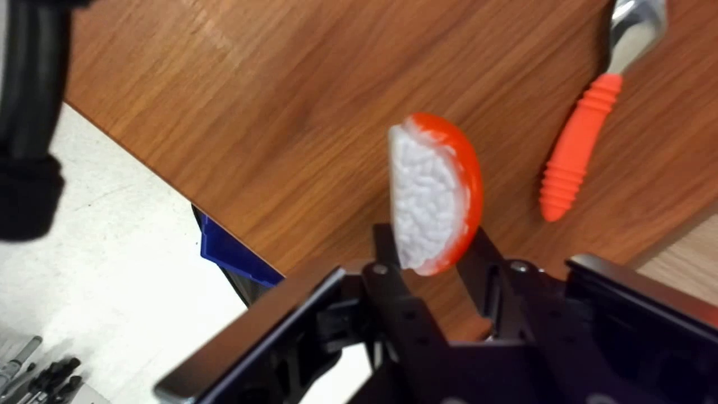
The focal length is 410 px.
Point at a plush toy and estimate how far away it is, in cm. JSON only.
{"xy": [423, 197], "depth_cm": 14.1}
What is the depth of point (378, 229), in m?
0.159
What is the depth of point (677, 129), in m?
0.230
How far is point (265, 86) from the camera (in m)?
0.208
